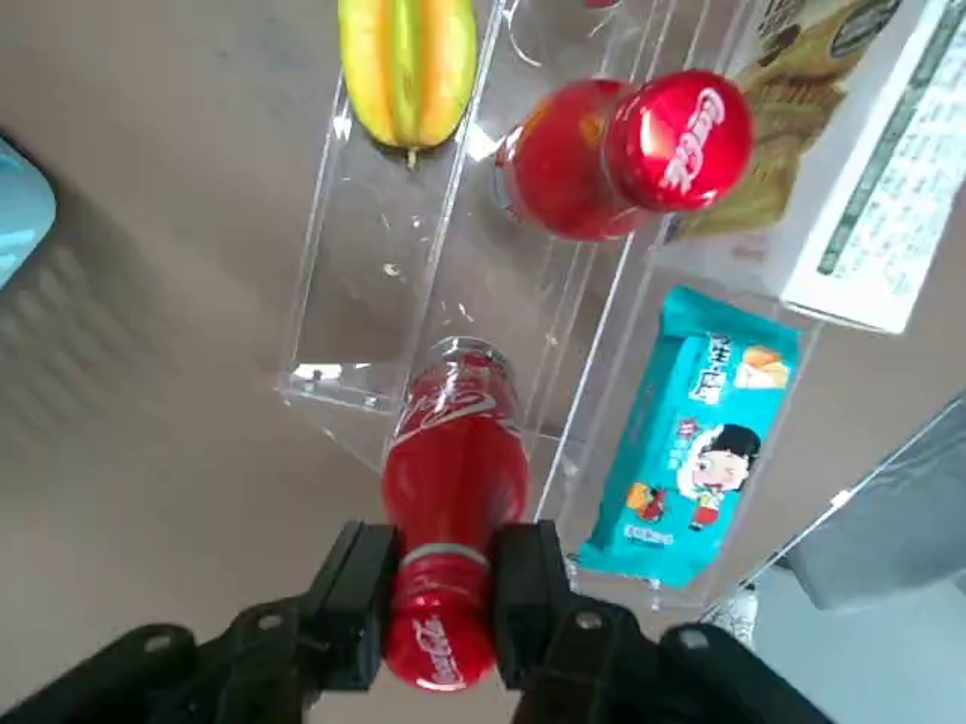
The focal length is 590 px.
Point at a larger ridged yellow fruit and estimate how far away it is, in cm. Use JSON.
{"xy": [408, 49], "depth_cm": 28.1}
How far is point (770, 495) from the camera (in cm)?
44.7
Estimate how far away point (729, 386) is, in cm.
21.5
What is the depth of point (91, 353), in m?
0.373
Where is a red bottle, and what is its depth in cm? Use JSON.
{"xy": [609, 154], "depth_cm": 13.4}
